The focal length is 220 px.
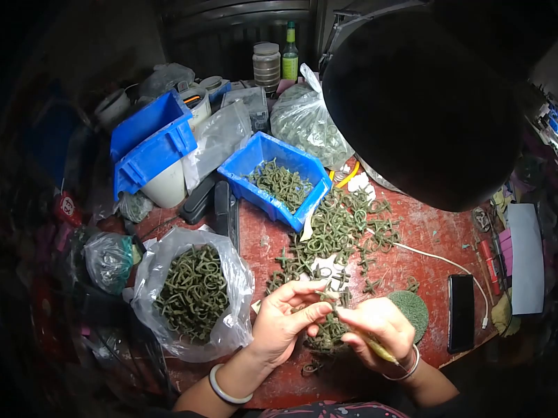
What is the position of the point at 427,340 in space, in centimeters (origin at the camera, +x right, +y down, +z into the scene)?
(26.2, 24.2, 26.6)

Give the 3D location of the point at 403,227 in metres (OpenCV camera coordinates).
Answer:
(0.250, 0.037, 0.381)

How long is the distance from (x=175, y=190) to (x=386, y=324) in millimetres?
429

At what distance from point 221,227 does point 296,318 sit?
199mm

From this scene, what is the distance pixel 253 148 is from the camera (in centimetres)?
41.9

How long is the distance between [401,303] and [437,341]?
0.423ft

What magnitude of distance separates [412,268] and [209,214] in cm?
41.3

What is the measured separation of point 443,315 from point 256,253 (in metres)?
0.38

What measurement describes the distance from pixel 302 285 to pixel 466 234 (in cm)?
42.3

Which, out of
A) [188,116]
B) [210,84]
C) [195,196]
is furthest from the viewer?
[210,84]

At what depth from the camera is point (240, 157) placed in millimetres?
401

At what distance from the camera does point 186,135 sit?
302 millimetres

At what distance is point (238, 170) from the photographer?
42.3 centimetres

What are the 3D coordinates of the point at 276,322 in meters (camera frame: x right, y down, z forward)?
(-0.007, 0.133, 0.228)

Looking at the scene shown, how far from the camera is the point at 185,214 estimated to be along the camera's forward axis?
400 millimetres

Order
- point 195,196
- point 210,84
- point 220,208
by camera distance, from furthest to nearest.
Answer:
point 210,84, point 195,196, point 220,208

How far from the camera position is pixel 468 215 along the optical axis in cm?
38.3

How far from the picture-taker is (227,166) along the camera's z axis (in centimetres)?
37.8

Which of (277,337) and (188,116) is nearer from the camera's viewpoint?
(277,337)

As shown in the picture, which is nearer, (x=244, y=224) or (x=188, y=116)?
(x=188, y=116)

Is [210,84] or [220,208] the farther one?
[210,84]

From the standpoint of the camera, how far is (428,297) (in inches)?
12.10

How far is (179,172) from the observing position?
397 millimetres
